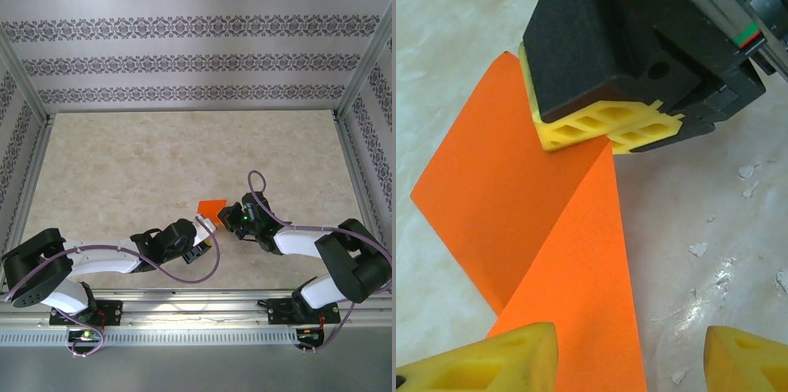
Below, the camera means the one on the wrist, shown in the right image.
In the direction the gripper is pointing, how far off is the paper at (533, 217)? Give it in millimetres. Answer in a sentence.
In the gripper's forward direction, the gap from the tips to the paper at (533, 217) measures 61 mm.
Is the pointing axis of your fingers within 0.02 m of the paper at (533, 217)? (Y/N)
N
